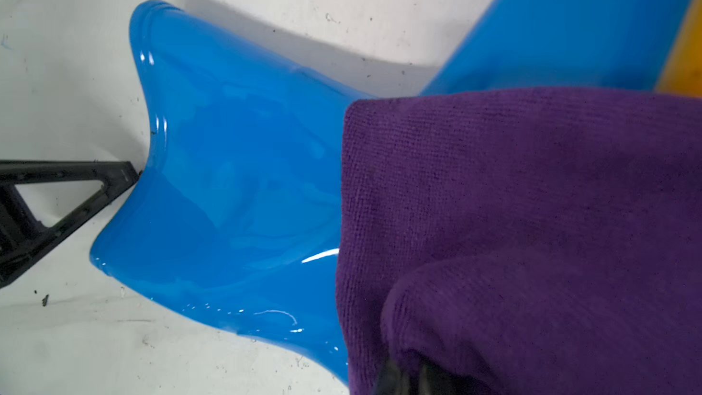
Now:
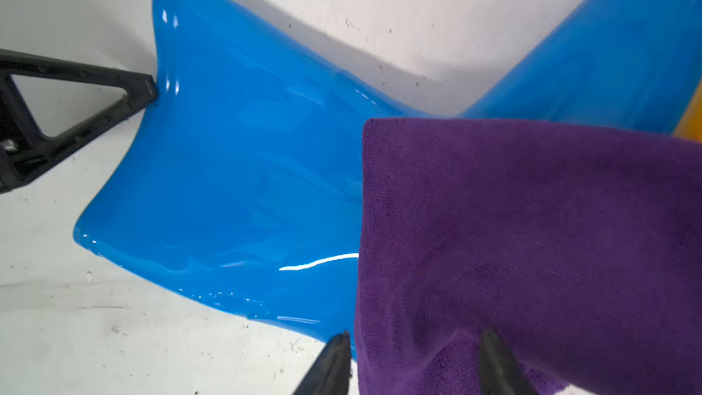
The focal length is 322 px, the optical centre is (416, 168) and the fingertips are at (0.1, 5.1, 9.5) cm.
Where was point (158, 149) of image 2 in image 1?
[158, 180]
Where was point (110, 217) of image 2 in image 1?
[121, 246]
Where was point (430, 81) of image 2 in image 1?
[417, 66]
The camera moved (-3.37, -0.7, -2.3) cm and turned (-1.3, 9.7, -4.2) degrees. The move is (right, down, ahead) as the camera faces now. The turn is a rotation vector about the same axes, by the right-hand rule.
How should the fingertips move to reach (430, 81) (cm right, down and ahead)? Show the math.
Match in image 1: (417, 66)
Lens distortion: small
Without the rotation = (417, 66) rotated by (1.3, -9.7, 4.2) degrees = (370, 55)
Shift in x = 370 - 430 = -60 px
Pixels from centre = 370 - 416 = -46 px
Depth = (focal length * move right - pixels from centre * move ahead) / shift = (322 * (-3.37) - (-46) * (-2.3)) / (-60) = (-1085.14 - 105.8) / (-60) = -1190.94 / (-60) = 19.8 cm
Right of the camera ~ 0.9 cm
Down from the camera ~ -5.0 cm
Offset = (right, down, depth) - fingertips = (0.9, -5.0, 19.8) - (0.1, 5.1, 9.5) = (0.8, -10.1, 10.3) cm
Between the fingers? no
